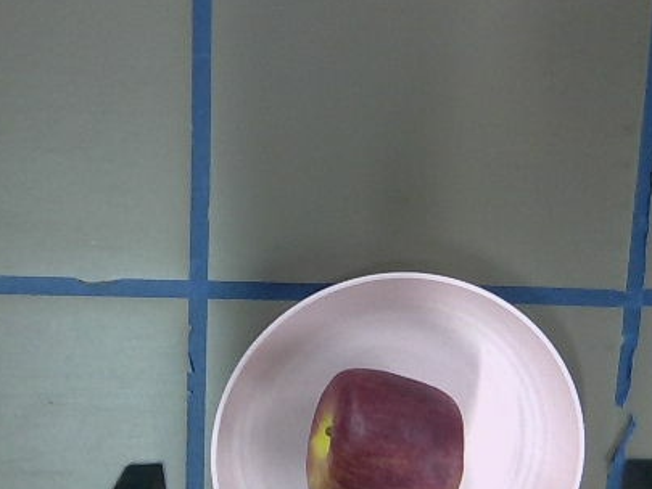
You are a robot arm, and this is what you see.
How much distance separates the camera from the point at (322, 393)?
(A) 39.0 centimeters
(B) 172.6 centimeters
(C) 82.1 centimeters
A
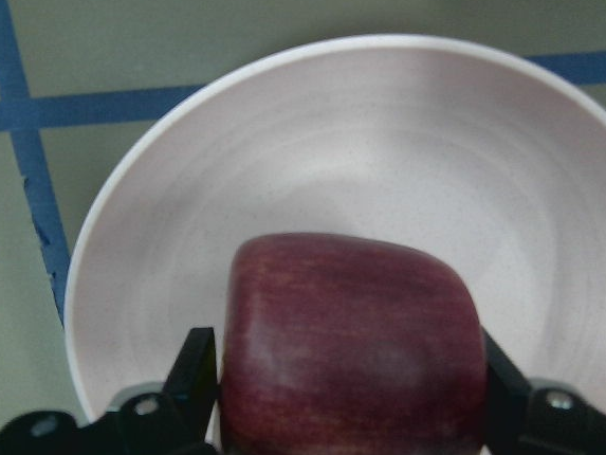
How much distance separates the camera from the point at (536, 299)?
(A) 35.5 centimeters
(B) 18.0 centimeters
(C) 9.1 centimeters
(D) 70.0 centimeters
B
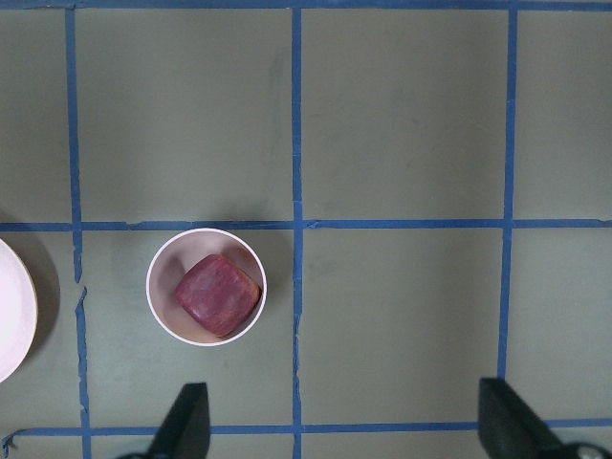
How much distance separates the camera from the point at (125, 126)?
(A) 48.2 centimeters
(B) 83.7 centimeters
A
